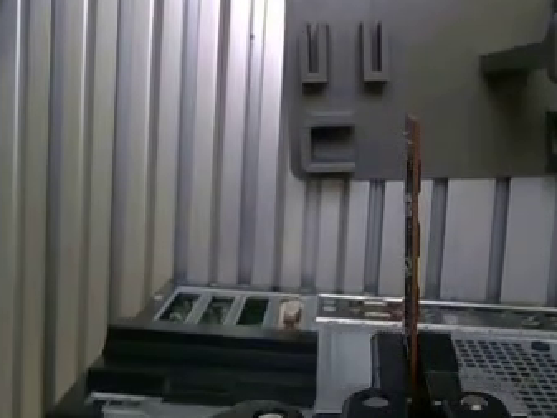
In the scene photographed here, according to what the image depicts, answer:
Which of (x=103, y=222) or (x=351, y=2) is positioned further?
(x=103, y=222)

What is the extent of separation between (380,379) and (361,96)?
0.884 ft

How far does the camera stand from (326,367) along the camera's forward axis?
0.303 m

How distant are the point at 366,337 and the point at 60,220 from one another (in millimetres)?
203

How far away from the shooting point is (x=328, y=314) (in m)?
0.370

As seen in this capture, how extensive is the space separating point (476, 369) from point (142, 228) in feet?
0.712

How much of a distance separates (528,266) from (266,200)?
16.9 centimetres

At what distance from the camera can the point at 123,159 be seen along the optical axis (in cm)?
41.0

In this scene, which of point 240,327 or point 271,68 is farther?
point 271,68

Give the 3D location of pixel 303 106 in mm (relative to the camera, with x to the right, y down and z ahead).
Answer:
(15, -61, 386)

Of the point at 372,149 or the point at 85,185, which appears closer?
the point at 372,149

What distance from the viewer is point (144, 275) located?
420 mm

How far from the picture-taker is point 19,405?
0.444 m

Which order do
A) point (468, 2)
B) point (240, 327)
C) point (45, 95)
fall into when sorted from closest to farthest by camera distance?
point (240, 327) < point (468, 2) < point (45, 95)

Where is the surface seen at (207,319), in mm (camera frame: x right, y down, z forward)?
(-36, 58, 356)

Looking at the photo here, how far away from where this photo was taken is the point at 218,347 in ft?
0.921

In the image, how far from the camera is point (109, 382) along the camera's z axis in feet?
0.880

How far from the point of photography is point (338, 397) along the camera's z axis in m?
0.275

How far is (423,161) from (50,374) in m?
0.269

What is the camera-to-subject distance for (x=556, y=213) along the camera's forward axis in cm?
39.4

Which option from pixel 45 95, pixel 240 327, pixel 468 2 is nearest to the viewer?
pixel 240 327

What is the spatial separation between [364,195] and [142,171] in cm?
13.6

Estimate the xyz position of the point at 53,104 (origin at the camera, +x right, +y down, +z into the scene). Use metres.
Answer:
(-0.135, -0.064, 0.409)
